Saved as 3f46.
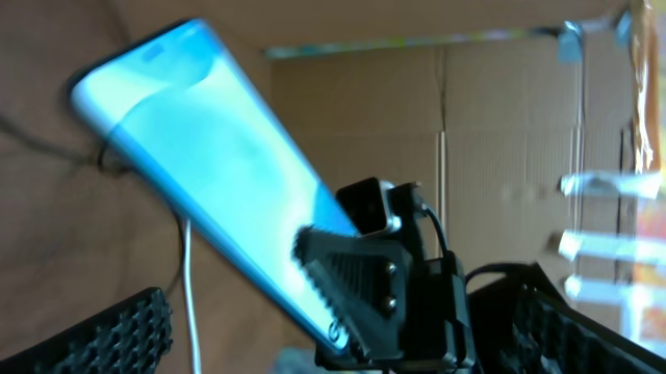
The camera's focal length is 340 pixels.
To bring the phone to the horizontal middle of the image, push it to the right.
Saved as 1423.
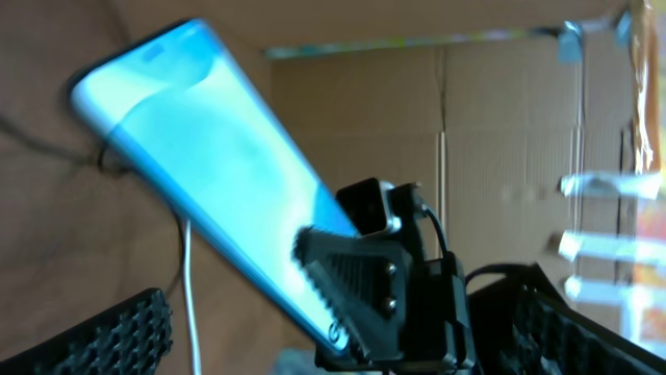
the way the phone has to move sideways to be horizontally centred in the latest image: right.
